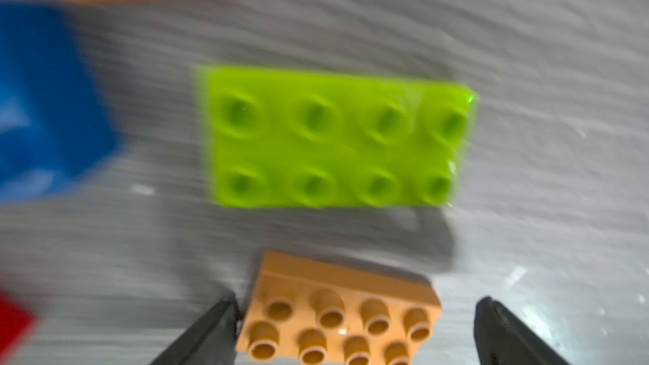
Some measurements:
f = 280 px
jaw alignment to the lime oblong brick at pixel (309, 139) = left 1.0 cm and up 6.3 cm
wrist-cam end effector alignment to the orange oblong brick at pixel (362, 318) = right 0.4 cm and up 0.1 cm
required lateral move for the blue square brick at pixel (25, 127) = left
Hand cam up/down from the tool axis for the blue square brick at pixel (25, 127) = up
